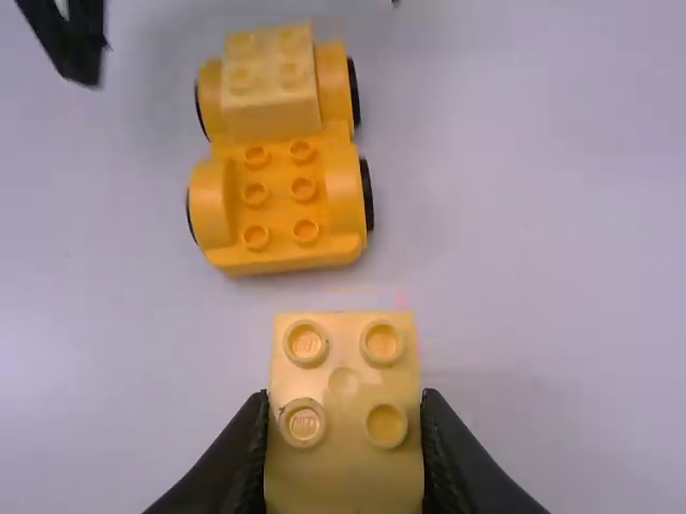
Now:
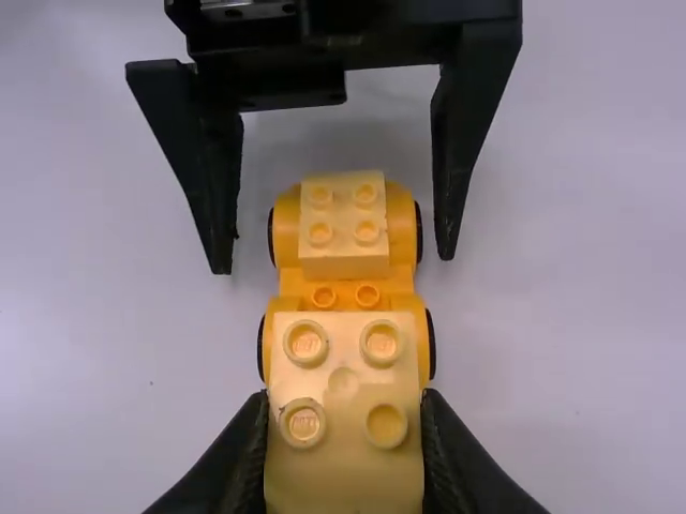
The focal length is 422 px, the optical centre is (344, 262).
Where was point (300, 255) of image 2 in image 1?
[223, 106]
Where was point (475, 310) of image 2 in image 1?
[421, 167]
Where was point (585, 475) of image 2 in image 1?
[538, 307]
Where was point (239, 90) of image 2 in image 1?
out of view
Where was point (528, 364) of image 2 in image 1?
[478, 212]
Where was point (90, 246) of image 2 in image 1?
[14, 153]
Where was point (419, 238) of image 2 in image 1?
[354, 94]
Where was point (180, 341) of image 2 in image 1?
[118, 231]
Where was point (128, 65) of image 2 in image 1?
moved
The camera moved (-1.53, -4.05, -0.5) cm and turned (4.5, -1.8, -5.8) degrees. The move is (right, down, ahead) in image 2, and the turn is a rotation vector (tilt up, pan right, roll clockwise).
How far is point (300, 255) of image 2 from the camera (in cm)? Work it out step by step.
Same point in image 1: (223, 106)
Lens distortion: small
Without the rotation = (223, 106) rotated by (-4.5, 1.8, 5.8) degrees = (254, 133)
Disparity in y = 133 - 255 = -122 px
Pixels from centre = 133 - 262 = -129 px
Depth = (focal length * move down - pixels from centre * move ahead) / disparity = (422 * (-4.05) - (-129) * (-0.5)) / (-122) = (-1709.1 - 64.5) / (-122) = -1773.6 / (-122) = 14.5 cm
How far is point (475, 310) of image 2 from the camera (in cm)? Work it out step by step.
Same point in image 1: (421, 167)
Lens distortion: small
Without the rotation = (421, 167) rotated by (-4.5, 1.8, 5.8) degrees = (441, 210)
Disparity in y = 210 - 310 = -100 px
Pixels from centre = 210 - 262 = -52 px
Depth = (focal length * move down - pixels from centre * move ahead) / disparity = (422 * (-4.05) - (-52) * (-0.5)) / (-100) = (-1709.1 - 26) / (-100) = -1735.1 / (-100) = 17.4 cm
